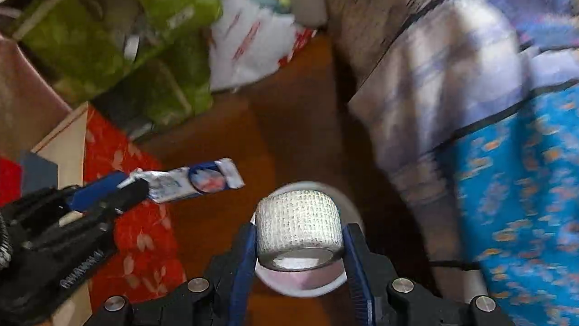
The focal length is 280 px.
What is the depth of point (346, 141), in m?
0.709
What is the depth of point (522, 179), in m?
0.173
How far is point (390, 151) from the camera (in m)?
0.293
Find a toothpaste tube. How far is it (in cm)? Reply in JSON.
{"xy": [212, 177], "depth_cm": 21.4}
